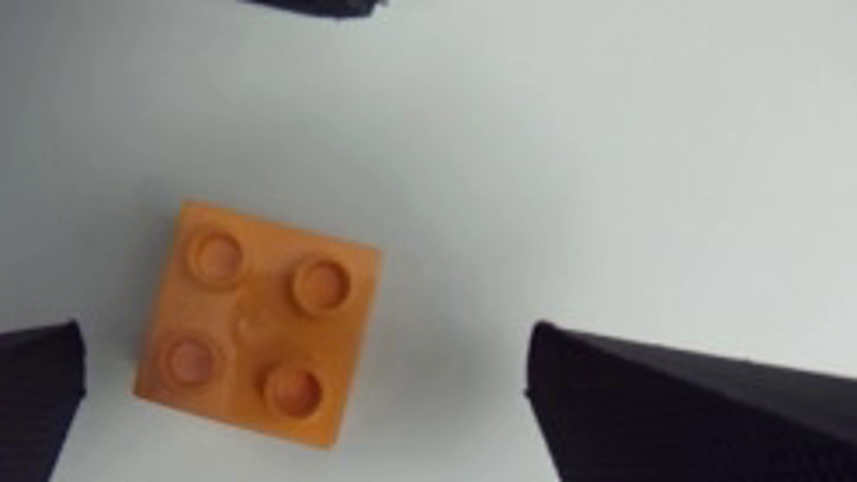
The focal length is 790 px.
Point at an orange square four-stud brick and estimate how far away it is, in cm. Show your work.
Pixel: (255, 324)
Opposite edges: (157, 298), (358, 351)
Size in pixels = √((358 - 157)² + (351 - 298)²) = 208 px
True size ≈ 3.1 cm
Distance = focal length × true size / size in pixels = 790 × 3.1 / 208 = 11.8 cm
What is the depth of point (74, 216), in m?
0.14
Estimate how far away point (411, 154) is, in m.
0.14
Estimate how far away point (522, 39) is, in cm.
14.5
